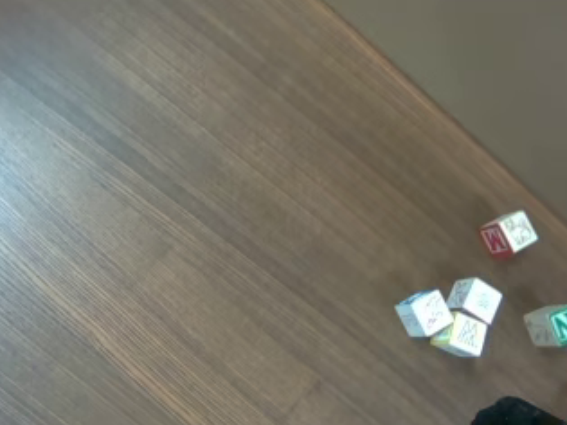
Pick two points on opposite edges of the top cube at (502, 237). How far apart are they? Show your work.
True span ≈ 4.2 cm
Endpoints: (486, 246), (529, 224)
Span in pixels = √((529 - 486)² + (246 - 224)²) = 48 px
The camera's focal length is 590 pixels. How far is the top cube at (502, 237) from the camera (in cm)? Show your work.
Depth = focal length × true span / span in pixels = 590 × 4.2 / 48 = 51.6 cm
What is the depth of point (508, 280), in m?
0.549
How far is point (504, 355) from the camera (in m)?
0.531
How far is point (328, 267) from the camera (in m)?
0.513
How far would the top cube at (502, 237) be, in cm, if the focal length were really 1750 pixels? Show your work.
Depth = focal length × true span / span in pixels = 1750 × 4.2 / 48 = 153.1 cm
